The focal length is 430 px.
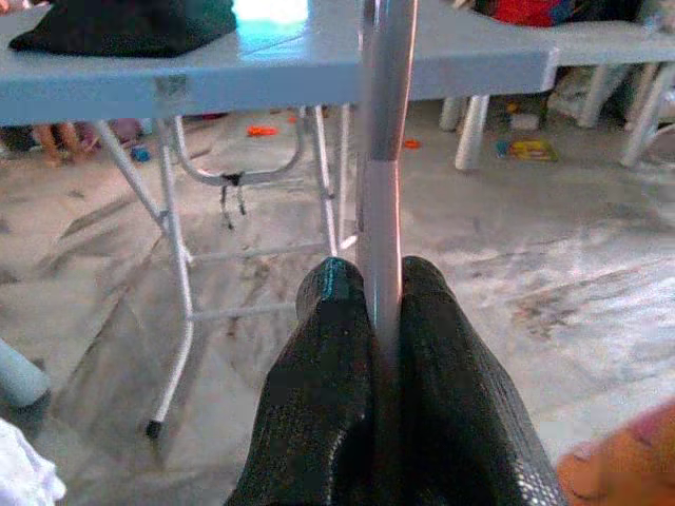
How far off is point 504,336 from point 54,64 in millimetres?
1006

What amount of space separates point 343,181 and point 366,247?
2.738ft

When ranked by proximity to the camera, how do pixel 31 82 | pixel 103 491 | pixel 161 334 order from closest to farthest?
pixel 31 82 < pixel 103 491 < pixel 161 334

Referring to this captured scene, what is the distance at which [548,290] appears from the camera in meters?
1.15

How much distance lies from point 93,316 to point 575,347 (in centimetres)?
123.7

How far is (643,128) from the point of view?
5.170ft

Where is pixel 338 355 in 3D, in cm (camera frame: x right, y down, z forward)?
(0.0, 1.6, 6.3)

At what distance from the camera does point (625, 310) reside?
1.09m

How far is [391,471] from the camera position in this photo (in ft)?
0.22

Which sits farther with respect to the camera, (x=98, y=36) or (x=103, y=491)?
(x=103, y=491)

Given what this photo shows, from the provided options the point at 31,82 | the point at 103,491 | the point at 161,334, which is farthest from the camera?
the point at 161,334

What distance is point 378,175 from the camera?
0.08 meters

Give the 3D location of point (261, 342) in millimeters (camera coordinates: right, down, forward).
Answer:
(-188, 233, 1056)

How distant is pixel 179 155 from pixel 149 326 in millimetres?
493

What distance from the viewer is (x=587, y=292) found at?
44.94 inches

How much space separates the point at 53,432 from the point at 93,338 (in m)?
0.25

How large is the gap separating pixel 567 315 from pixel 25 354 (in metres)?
1.37

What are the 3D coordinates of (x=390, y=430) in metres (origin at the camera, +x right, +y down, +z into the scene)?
(0.009, 0.029, 0.068)

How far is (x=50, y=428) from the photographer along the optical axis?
0.90 meters

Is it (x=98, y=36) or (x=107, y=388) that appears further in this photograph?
(x=107, y=388)

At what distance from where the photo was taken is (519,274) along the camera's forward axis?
121.0 cm

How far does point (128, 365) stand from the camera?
1.02m
